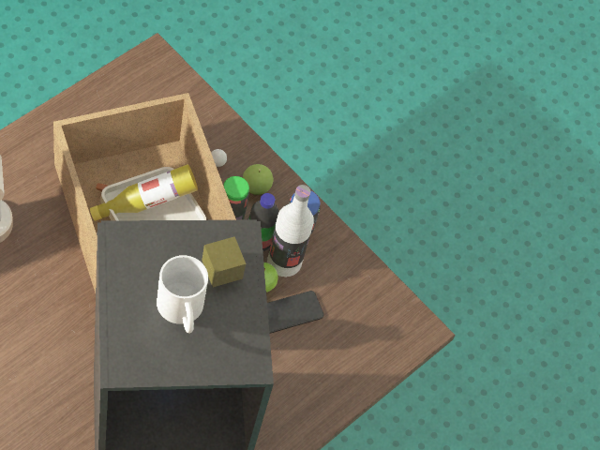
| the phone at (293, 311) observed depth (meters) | 3.09 |
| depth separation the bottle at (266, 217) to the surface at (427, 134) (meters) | 1.43 |
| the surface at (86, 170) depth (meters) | 3.20 |
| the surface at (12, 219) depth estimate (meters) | 3.10 |
